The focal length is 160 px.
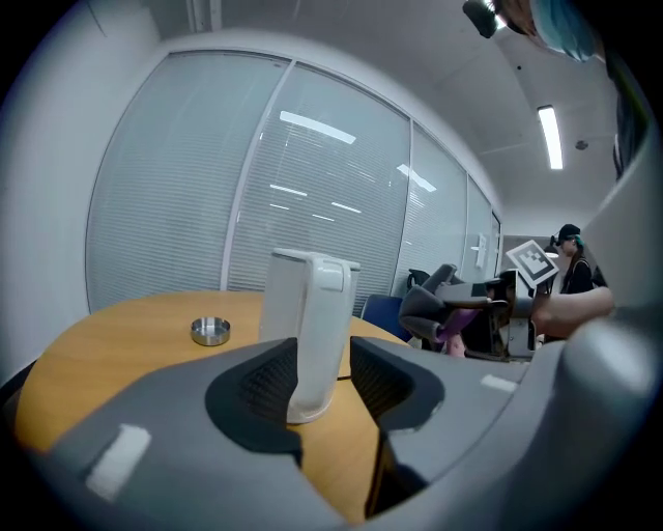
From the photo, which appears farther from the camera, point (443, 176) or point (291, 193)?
point (443, 176)

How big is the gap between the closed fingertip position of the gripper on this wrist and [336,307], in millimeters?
21

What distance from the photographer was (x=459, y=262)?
4.921 ft

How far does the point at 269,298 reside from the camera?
0.193m

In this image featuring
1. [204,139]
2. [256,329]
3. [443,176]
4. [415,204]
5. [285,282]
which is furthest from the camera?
[443,176]

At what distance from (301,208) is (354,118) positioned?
79.6 centimetres

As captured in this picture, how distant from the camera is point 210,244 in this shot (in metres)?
0.676

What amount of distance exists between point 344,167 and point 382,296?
868 millimetres

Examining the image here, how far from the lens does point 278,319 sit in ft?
0.568

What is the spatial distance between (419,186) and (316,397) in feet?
4.872

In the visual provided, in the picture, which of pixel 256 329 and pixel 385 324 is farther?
pixel 385 324

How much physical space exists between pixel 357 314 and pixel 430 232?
3.132 ft

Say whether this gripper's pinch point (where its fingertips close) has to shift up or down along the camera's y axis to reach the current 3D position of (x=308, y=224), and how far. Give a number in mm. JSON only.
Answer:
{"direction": "up", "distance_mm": 271}

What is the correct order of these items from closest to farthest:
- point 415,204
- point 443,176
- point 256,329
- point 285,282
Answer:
point 285,282, point 256,329, point 415,204, point 443,176

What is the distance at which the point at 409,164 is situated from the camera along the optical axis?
1.070m

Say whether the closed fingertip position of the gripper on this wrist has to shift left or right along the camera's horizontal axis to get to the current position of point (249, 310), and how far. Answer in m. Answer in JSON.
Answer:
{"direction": "left", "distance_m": 0.321}

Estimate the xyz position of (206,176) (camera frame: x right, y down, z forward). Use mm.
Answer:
(-630, -446, 619)

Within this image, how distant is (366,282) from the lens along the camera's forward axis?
3.370 ft

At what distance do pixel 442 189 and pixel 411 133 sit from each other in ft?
2.022

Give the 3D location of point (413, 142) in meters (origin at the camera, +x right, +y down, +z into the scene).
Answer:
(0.749, -1.076, 1.083)

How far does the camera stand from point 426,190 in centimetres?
116.8

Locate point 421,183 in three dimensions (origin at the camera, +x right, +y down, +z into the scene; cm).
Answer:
(78.2, -68.8, 113.6)

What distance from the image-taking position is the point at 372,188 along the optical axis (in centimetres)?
96.7

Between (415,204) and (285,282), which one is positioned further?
(415,204)

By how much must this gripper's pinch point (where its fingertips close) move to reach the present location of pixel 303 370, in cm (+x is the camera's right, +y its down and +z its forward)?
(-3.0, 3.5, 0.3)

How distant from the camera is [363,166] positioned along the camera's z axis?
926mm

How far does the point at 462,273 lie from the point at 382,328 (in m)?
1.480
